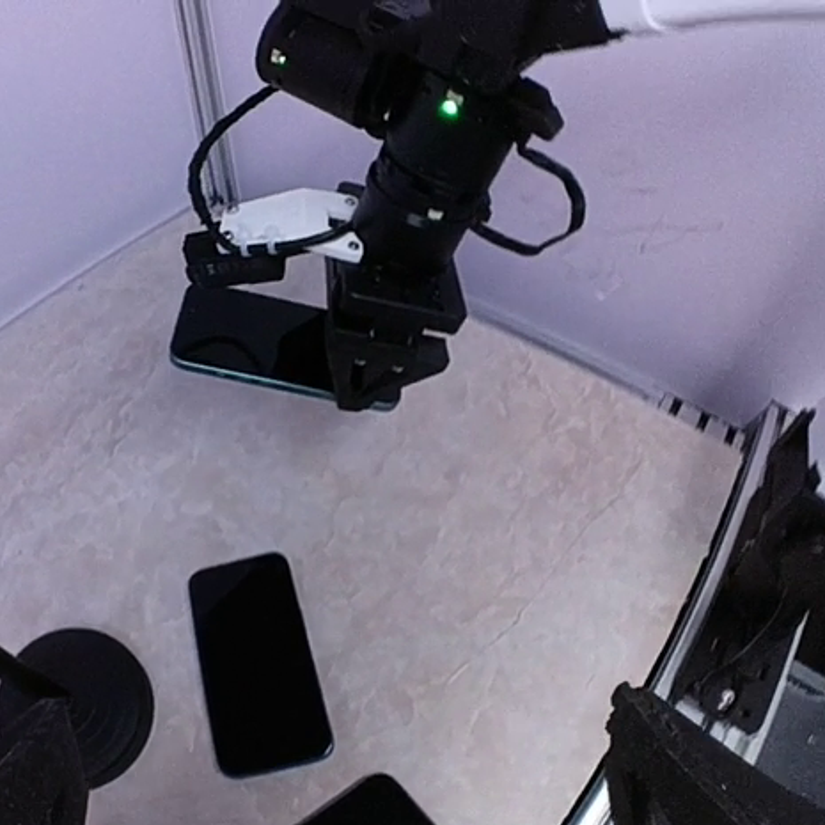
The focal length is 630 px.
Query: Relative to the phone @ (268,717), is the camera's pointing error a leftward one?
Result: No
Query: If this image were rotated 180 degrees, which side of the gripper would the phone be on, right or left?
Result: Right
